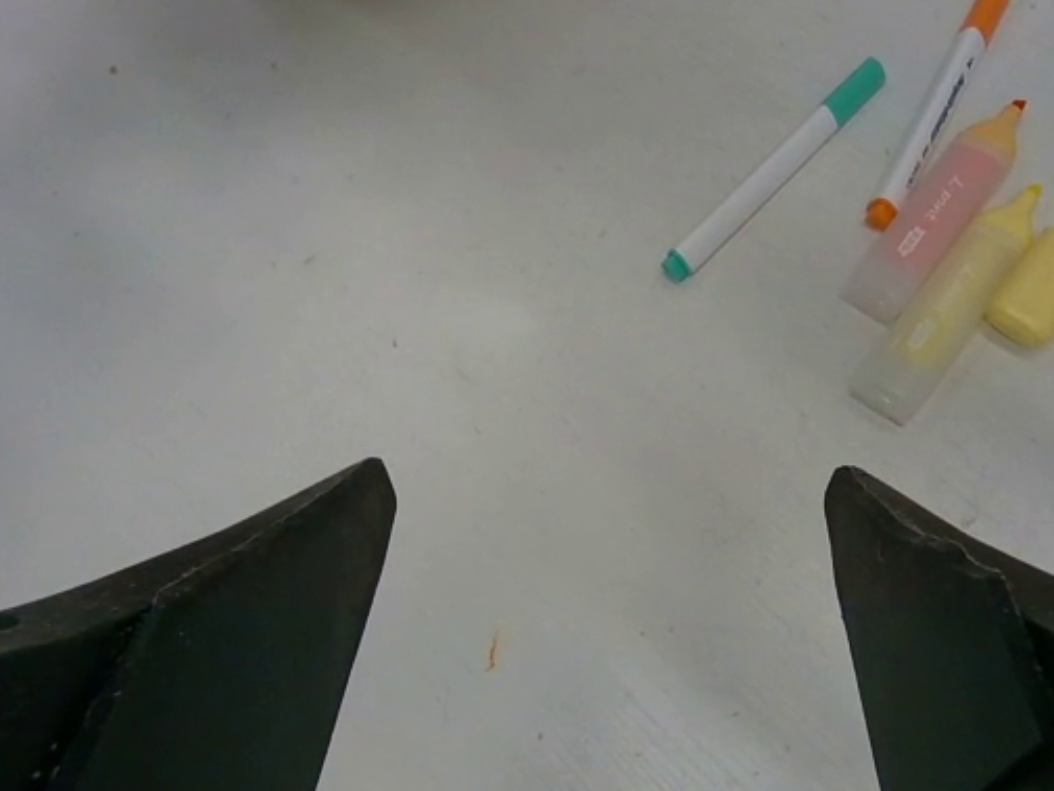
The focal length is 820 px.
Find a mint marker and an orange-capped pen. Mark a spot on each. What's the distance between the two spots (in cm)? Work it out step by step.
Mint marker: pixel (865, 80), depth ≈ 33.1 cm
Orange-capped pen: pixel (990, 5), depth ≈ 32.9 cm
Gap in the image plane ≈ 5.9 cm
Depth gap = 33.1 - 32.9 = 0.2 cm
Straight-line distance = √(gap in the image plane² + depth gap²) = √(5.9² + 0.2²) = 5.9 cm
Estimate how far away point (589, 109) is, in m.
0.366
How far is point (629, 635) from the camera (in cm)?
28.6
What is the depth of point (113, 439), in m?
0.364
